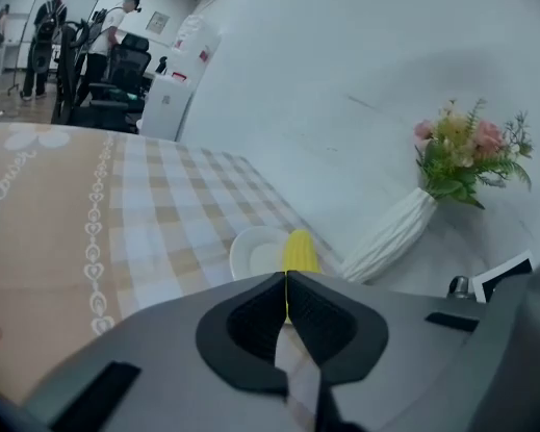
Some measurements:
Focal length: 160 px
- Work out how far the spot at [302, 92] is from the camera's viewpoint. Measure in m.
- approximately 0.368 metres
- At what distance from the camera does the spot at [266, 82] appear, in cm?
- approximately 45.7 centimetres
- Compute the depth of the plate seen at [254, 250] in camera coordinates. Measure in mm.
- approximately 231 millimetres
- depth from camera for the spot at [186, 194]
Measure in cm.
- approximately 24.5 centimetres
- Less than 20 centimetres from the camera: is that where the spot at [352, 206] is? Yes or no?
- no
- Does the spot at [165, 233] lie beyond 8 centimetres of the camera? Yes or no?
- yes
